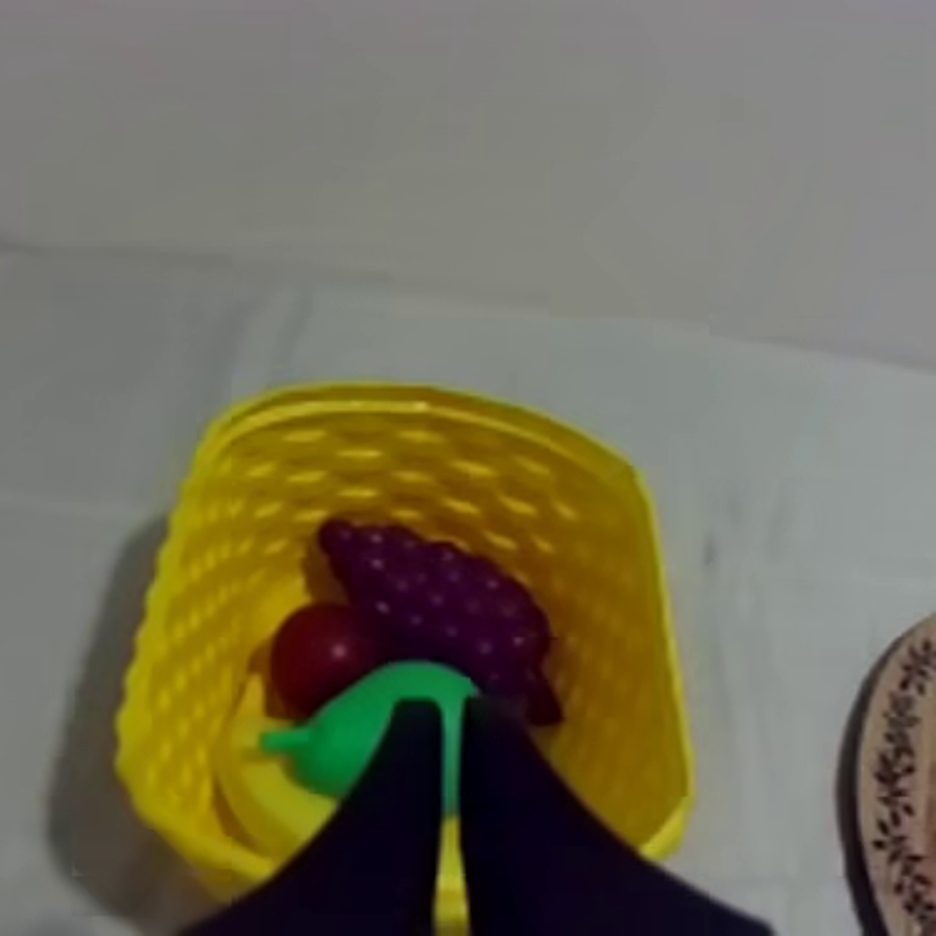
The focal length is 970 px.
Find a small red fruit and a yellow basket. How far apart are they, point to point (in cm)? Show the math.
Small red fruit: pixel (329, 645), depth: about 38.8 cm
Yellow basket: pixel (434, 459), depth: about 42.5 cm
Difference across the image: about 8.8 cm
Depth difference = 42.5 - 38.8 = 3.7 cm
Straight-line distance = sqrt(difference across the image^2 + depth difference^2) = sqrt(8.8^2 + 3.7^2) = 9.5 cm
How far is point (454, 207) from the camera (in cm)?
59.8
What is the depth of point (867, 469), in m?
0.562
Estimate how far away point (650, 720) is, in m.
0.330
